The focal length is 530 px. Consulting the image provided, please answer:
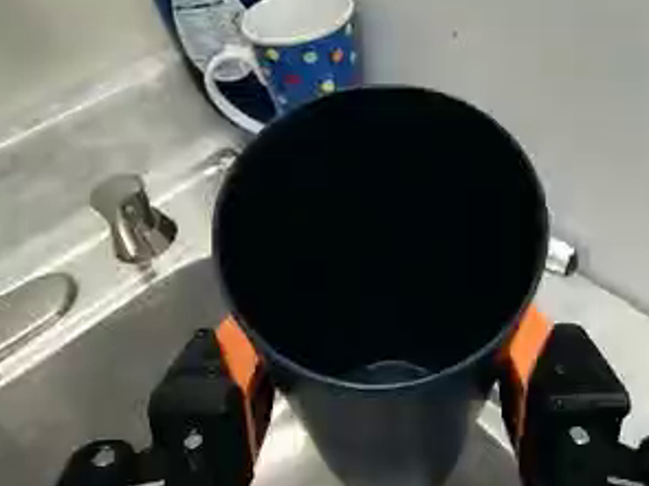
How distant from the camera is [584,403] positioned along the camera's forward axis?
0.387ft

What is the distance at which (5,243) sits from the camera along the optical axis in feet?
1.588

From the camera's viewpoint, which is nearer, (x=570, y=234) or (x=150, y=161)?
(x=570, y=234)

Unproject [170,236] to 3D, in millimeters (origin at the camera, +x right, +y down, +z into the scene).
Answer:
(-130, -7, 468)

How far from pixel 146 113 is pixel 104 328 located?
19.8 centimetres

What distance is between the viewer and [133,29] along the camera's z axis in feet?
1.573

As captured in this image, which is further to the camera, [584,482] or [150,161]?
[150,161]

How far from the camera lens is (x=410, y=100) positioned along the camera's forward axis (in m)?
0.137

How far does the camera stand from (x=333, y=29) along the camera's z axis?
14.76 inches

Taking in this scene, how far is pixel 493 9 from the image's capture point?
30.1 centimetres

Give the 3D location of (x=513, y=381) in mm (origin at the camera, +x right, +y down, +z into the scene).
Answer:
(51, 37, 139)

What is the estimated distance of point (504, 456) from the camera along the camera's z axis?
0.307 metres

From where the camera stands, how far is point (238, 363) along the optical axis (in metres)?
0.151

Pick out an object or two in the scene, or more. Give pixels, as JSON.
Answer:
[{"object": "dark cup", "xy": [394, 447]}]

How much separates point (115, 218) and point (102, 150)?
3.79 inches

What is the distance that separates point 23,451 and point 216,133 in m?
0.316

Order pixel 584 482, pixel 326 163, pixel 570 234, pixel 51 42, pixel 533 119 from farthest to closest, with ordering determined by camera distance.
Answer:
1. pixel 51 42
2. pixel 570 234
3. pixel 533 119
4. pixel 326 163
5. pixel 584 482

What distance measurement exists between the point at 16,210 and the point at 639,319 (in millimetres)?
498
